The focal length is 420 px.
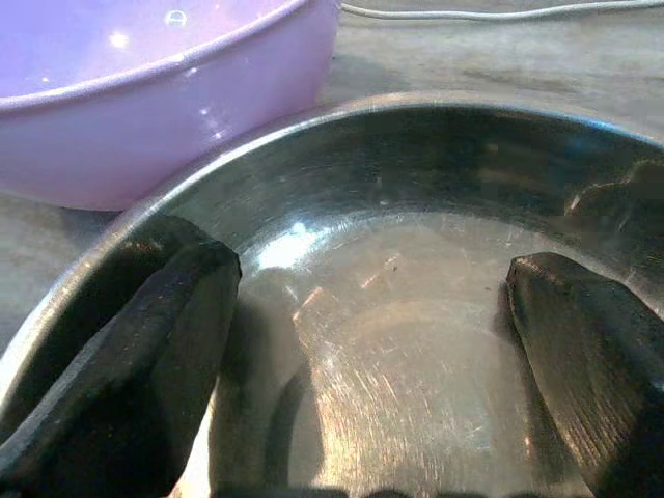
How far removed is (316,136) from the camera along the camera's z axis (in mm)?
103

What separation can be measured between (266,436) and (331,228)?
0.06m

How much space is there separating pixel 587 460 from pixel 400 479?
3.5 centimetres

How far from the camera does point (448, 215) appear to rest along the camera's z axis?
117 mm

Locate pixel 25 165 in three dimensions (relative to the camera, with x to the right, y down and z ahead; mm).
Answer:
(-63, -15, 86)

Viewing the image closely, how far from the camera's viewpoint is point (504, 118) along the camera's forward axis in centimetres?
10.2

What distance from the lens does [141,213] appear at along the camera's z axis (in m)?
0.09

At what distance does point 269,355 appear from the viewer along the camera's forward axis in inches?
3.99

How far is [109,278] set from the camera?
8.3cm

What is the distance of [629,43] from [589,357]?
18.2 cm

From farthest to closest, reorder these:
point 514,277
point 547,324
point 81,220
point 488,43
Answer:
1. point 488,43
2. point 81,220
3. point 514,277
4. point 547,324

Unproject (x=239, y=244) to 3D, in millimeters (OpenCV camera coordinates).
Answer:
(-24, 1, 112)

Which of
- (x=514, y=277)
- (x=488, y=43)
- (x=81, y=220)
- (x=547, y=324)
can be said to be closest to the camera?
(x=547, y=324)

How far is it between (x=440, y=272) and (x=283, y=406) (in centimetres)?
5.1

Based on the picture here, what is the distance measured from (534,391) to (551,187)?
0.165ft

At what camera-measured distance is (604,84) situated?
16.8 centimetres

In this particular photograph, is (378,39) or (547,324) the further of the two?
(378,39)

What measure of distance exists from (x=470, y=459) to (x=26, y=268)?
0.14 meters

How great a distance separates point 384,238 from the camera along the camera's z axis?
117 mm

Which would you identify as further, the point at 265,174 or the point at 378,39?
the point at 378,39

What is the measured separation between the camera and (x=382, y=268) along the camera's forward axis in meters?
0.11

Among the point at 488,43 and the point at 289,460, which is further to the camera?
the point at 488,43

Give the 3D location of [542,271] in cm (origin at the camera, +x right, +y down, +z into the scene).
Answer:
(4.3, 0.6, 8.7)
